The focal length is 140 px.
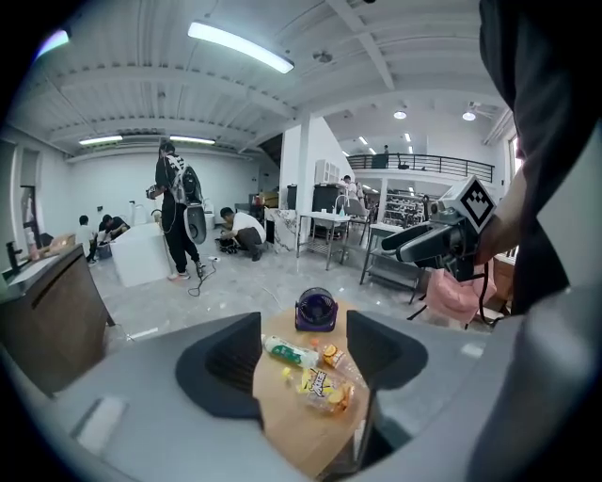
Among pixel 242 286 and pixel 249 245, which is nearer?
pixel 242 286

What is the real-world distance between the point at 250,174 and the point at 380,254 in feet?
17.549

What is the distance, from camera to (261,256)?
2463 mm

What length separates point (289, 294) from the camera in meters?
1.515

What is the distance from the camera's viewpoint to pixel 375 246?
187.4 cm

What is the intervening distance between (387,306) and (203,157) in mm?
6003

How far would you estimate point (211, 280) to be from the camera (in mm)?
1581

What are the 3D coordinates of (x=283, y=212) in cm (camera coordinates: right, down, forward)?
(-34.8, -55.1, 249.6)

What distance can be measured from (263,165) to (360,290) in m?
5.646

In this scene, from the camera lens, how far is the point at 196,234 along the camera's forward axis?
1.459 m

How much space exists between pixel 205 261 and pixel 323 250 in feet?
6.316

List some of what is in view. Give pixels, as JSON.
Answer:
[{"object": "bag", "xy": [455, 296]}]

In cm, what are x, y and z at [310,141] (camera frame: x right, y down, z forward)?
(14.5, -187.9, 230.7)

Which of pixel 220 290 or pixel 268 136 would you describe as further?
pixel 268 136

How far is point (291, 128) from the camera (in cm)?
272.4

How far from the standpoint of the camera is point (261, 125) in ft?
9.719

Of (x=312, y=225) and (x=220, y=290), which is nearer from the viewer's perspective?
(x=220, y=290)

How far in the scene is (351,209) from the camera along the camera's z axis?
2.261 meters
